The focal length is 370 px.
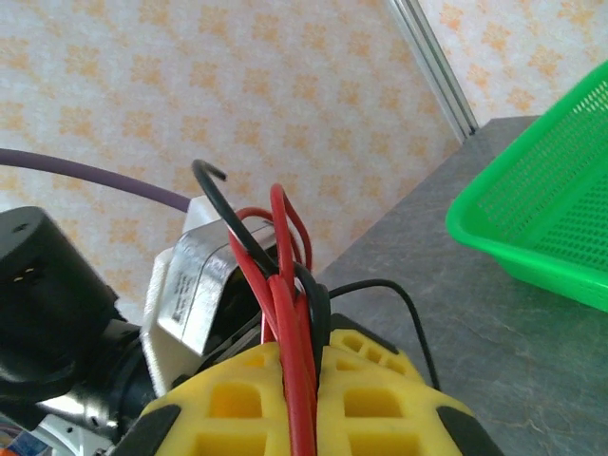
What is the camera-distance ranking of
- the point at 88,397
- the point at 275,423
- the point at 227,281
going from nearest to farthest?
the point at 275,423 < the point at 227,281 < the point at 88,397

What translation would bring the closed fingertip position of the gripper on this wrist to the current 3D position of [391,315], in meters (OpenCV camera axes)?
(0.113, 0.088, 0.409)

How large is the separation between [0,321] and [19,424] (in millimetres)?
88

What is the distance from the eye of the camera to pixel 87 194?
0.628 metres

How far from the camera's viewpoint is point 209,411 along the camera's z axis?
6.2 centimetres

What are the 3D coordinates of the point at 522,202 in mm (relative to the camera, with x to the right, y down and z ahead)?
(260, -27, 448)

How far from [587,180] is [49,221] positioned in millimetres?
554

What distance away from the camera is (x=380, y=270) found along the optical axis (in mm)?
600

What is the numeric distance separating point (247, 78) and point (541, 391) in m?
0.627

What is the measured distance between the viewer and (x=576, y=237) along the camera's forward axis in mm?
410

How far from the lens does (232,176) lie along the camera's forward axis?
0.700 metres

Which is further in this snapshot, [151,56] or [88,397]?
[151,56]

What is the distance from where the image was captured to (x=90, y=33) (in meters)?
0.584

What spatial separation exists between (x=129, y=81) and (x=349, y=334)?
611mm

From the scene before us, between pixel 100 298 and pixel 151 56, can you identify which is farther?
pixel 151 56

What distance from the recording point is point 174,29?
0.620m

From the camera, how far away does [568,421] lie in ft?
0.954

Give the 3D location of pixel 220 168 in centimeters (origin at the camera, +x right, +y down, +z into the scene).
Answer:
(-16.2, -10.5, 69.1)

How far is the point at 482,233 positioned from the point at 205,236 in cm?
38.3

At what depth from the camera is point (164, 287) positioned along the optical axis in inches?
4.89

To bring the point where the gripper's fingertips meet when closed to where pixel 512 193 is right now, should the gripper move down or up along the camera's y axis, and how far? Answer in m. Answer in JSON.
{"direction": "up", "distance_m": 0.073}

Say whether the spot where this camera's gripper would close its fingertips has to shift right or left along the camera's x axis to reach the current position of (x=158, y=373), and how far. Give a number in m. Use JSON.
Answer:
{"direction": "left", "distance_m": 0.058}

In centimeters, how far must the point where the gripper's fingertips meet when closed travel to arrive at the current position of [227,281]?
3.7

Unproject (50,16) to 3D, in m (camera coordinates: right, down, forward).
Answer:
(-0.393, -0.319, 0.564)

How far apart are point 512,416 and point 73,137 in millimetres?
702

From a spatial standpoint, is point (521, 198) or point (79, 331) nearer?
point (79, 331)

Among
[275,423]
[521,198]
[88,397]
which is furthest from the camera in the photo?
[521,198]
